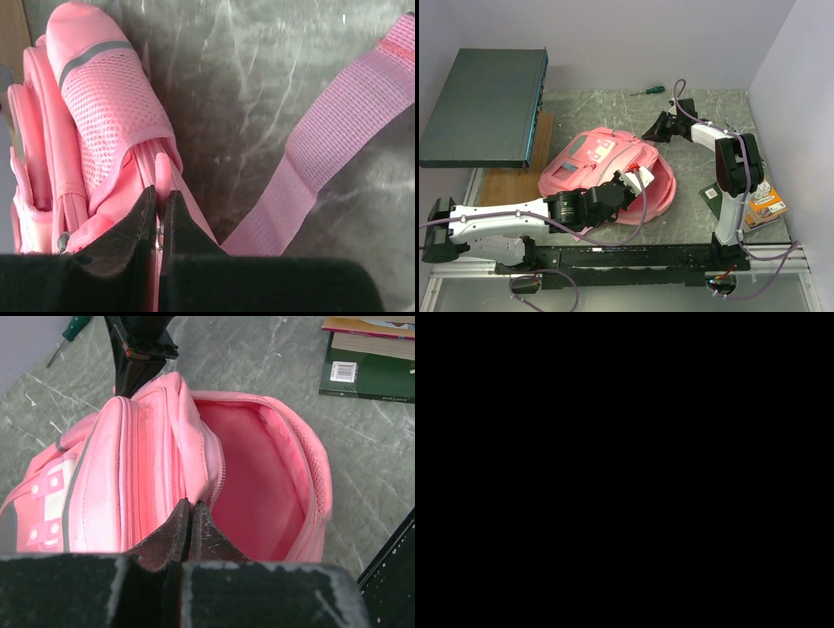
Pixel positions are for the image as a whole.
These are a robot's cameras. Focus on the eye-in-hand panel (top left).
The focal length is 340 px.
the pink strap at [342, 121] left or right of hand: Right.
fingertips to the pink strap at [342, 121] along approach axis: 16 millimetres.
